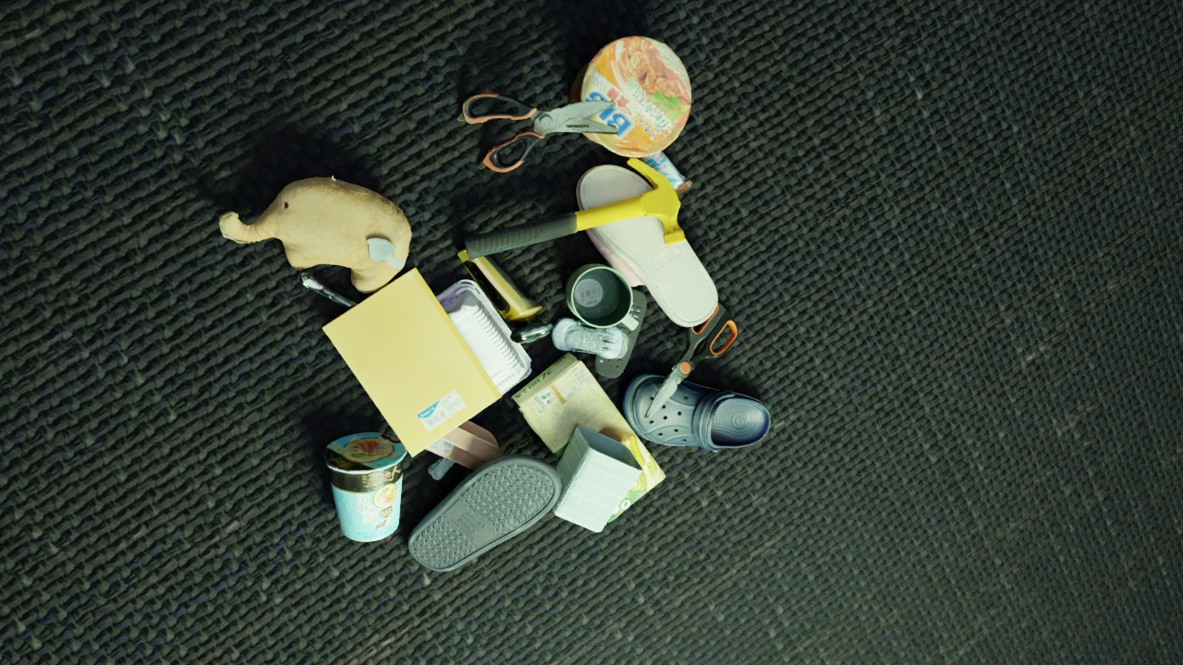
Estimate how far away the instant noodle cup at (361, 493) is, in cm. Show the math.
Endpoints: (365, 432), (365, 542)
True span: about 15.0 cm
Span in the image = 542 - 432 = 110 px
Focal length: about 850 px
Distance from the camera = focal length * true span / span in the image = 850 * 15.0 / 110 = 115.9 cm
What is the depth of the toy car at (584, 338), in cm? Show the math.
Endpoints: (551, 331), (626, 345)
True span: about 10.9 cm
Span in the image = sqrt((626 - 551)^2 + (345 - 331)^2) = 76 px
Distance from the camera = focal length * true span / span in the image = 850 * 10.9 / 76 = 121.9 cm
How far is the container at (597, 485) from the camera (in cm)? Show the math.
Endpoints: (612, 439), (571, 523)
True span: about 13.0 cm
Span in the image = sqrt((612 - 571)^2 + (523 - 439)^2) = 93 px
Distance from the camera = focal length * true span / span in the image = 850 * 13.0 / 93 = 118.8 cm
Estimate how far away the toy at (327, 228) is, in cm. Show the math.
Endpoints: (225, 213), (397, 273)
True span: about 23.0 cm
Span in the image = sqrt((397 - 225)^2 + (273 - 213)^2) = 182 px
Distance from the camera = focal length * true span / span in the image = 850 * 23.0 / 182 = 107.4 cm
